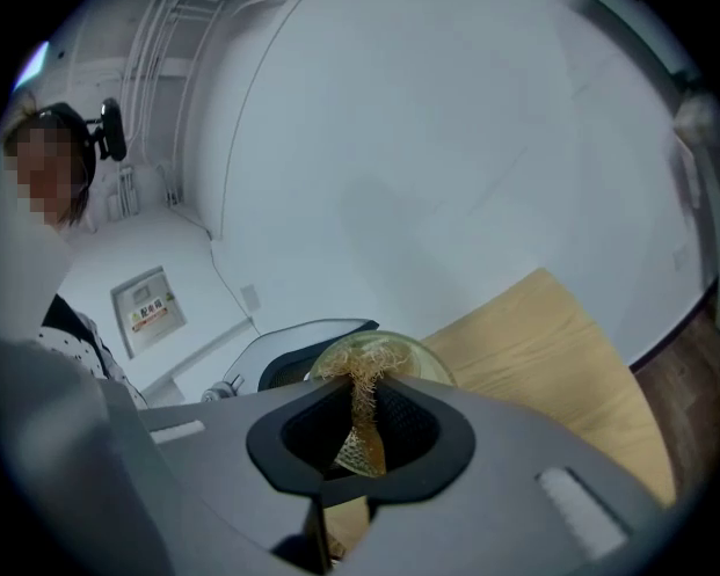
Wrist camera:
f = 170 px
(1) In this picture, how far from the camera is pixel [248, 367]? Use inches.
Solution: Close to 3.9 in.
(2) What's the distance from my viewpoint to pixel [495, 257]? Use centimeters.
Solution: It's 38.9 cm away.
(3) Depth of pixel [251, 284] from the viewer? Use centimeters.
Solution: I'd estimate 115.2 cm.
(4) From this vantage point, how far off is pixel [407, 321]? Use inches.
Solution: Looks like 24.3 in.
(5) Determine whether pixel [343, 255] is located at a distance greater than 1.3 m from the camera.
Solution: no
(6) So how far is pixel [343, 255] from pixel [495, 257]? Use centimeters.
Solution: Looks like 48.7 cm.
